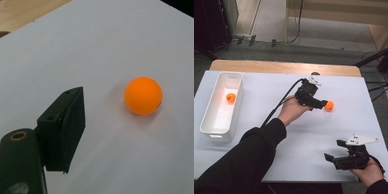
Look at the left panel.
How far from the camera would you say the ball at (144, 95) is?
roughly 17.3 cm
Measure the width of the ball at (144, 95) from the image.
roughly 3.8 cm
